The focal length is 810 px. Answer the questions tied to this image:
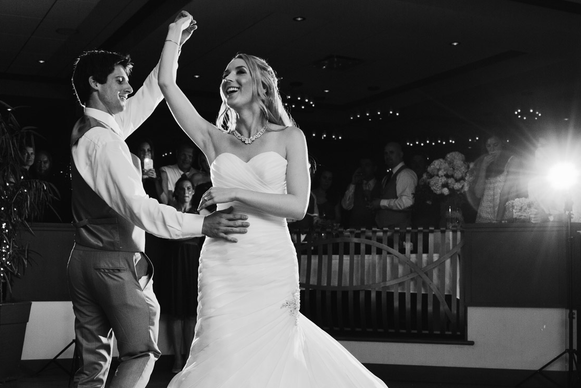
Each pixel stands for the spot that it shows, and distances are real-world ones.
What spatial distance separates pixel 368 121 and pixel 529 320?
7.27 metres

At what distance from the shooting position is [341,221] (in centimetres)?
1013

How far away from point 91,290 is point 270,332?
0.78 metres

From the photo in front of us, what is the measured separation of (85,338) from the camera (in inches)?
127

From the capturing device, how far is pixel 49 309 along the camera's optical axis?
7060mm

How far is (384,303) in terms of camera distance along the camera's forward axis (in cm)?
707

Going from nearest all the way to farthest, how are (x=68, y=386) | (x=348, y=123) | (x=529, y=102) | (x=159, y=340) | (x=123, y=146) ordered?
(x=123, y=146)
(x=68, y=386)
(x=159, y=340)
(x=529, y=102)
(x=348, y=123)

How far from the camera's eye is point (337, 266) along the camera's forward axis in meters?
7.30

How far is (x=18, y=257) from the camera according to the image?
646cm

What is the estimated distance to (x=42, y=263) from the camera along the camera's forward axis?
281 inches

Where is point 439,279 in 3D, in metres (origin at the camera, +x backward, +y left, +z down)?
(-6.93, -1.25, 0.72)

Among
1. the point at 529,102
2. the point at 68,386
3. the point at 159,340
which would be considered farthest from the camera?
the point at 529,102

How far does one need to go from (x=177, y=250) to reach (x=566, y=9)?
473 centimetres

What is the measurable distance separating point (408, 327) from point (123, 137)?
169 inches

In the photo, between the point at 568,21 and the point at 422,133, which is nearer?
the point at 568,21

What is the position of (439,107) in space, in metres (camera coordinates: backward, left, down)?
(-12.42, -2.18, -1.26)

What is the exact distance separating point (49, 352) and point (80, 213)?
14.0ft

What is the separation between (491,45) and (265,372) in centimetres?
763

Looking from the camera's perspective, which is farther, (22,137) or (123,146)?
(22,137)

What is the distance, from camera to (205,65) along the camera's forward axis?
407 inches

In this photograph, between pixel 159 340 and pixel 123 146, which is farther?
pixel 159 340

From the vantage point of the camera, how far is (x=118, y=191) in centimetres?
298

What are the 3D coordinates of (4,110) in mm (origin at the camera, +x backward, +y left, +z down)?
(-10450, 3739, -1098)
